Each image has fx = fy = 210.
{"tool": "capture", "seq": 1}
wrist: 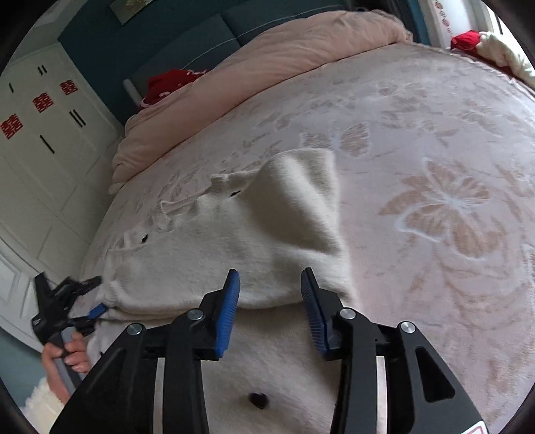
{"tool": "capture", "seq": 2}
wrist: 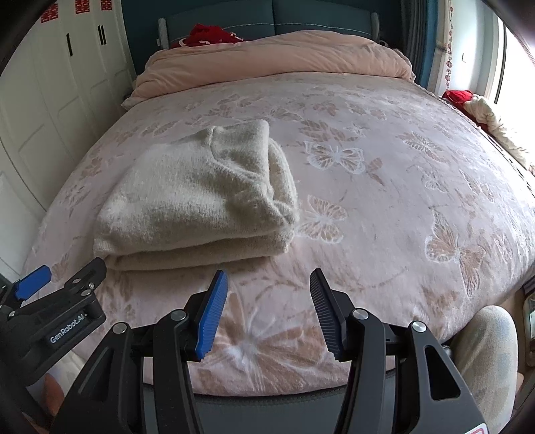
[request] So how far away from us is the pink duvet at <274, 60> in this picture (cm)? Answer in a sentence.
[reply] The distance between the lens and the pink duvet at <274, 60> is 76.5 cm.
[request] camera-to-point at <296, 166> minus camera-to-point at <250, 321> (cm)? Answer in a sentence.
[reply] The depth of the point at <296, 166> minus the depth of the point at <250, 321> comes out to 14.2 cm.
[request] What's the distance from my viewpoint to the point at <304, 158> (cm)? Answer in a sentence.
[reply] The distance between the lens and the point at <304, 158> is 33.7 cm.
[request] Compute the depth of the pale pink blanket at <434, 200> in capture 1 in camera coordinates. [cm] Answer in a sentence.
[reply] The pale pink blanket at <434, 200> in capture 1 has a depth from the camera of 14.5 cm.
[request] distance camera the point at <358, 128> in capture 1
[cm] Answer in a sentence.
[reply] The depth of the point at <358, 128> in capture 1 is 25.7 cm.
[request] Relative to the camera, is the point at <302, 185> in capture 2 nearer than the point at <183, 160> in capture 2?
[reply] no
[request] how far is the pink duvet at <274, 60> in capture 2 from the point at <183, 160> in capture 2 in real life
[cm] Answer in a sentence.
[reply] Between the point at <183, 160> in capture 2 and the pink duvet at <274, 60> in capture 2, the distance is 88.5 cm.
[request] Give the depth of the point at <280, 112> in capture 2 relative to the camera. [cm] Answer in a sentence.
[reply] Seen from the camera, the point at <280, 112> in capture 2 lies at a depth of 47.3 cm.
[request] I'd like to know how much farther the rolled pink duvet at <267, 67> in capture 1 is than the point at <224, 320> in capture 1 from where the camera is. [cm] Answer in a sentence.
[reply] Taking the point at <224, 320> in capture 1 as the reference, the rolled pink duvet at <267, 67> in capture 1 is farther away by 54.4 cm.
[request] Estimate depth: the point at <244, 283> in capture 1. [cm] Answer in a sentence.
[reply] From the lens, the point at <244, 283> in capture 1 is about 17.4 cm away.
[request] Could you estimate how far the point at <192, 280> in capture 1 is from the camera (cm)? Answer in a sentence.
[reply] Along the camera's viewing axis, the point at <192, 280> in capture 1 is 20.6 cm out.
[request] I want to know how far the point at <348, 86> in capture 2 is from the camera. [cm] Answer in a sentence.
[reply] The point at <348, 86> in capture 2 has a depth from the camera of 67.7 cm.
